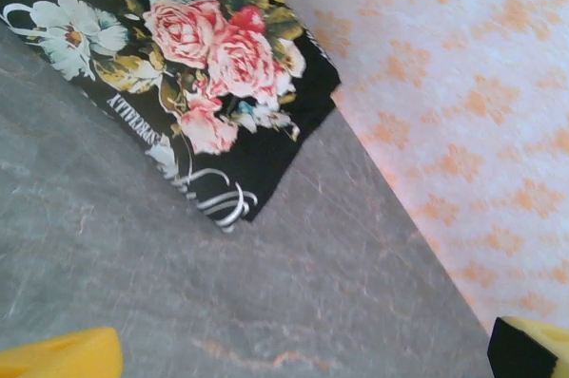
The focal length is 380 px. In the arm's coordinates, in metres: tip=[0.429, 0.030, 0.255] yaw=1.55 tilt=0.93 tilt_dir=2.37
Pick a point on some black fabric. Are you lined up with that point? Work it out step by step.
Black fabric: pixel (225, 132)
Going straight down, the gripper lands at: (86, 291)
Gap right in the picture ≈ 0.093 m
Gap up in the picture ≈ 0.134 m
Picture right, in the arm's axes = (cos(yaw), sin(yaw)) = (cos(1.55), sin(1.55)) = (0.021, 1.000)
Picture up, in the arm's axes = (-sin(yaw), cos(yaw)) = (-1.000, 0.021)
Move = gap right × picture right + gap up × picture up = 0.093 × (0.021, 1.000) + 0.134 × (-1.000, 0.021) = (-0.132, 0.096) m
Target = tip + move = (0.429, 0.030) + (-0.132, 0.096) = (0.297, 0.126) m
Distance to move = √((-0.132)² + 0.096²) = 0.163 m
Lined up (within 0.02 m)? 0.163 ≥ 0.02, so no
